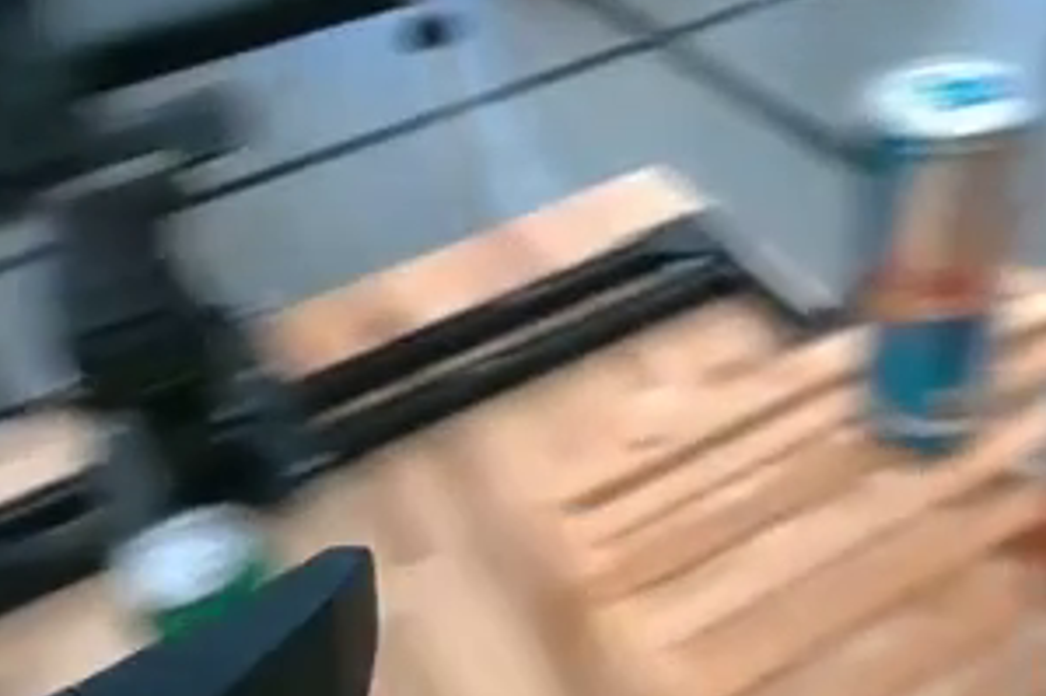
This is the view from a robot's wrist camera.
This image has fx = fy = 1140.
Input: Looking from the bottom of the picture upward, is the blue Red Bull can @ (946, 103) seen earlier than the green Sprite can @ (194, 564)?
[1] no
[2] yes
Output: [1]
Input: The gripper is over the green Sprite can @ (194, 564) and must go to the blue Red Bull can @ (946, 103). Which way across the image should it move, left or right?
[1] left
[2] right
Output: [2]
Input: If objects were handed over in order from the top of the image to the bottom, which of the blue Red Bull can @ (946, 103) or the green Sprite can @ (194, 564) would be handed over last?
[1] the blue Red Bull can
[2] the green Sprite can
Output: [2]
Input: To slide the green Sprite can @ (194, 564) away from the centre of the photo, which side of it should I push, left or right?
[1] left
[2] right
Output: [2]
